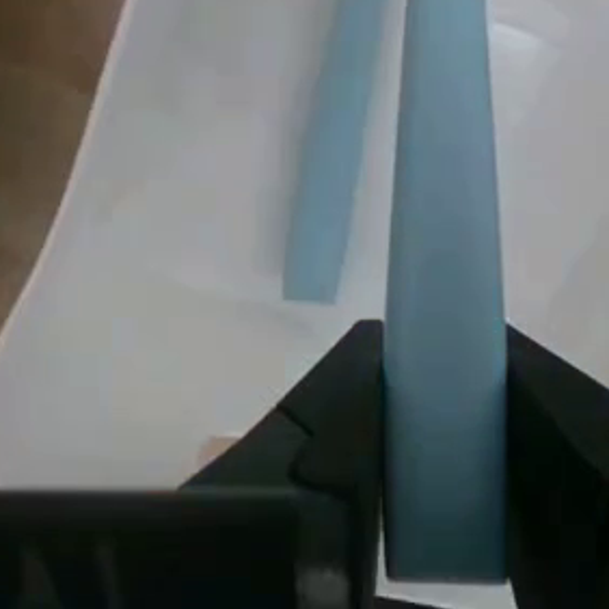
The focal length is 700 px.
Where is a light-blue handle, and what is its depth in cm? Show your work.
Location: (448, 333)
Edges: (394, 225), (497, 225)
Size in the image = 497 - 394 = 103 px
True size ~ 1.3 cm
Depth = focal length * true size / size in the image = 700 * 1.3 / 103 = 8.8 cm
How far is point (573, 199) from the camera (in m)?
0.191
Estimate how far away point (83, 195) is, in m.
0.174
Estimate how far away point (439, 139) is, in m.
0.091
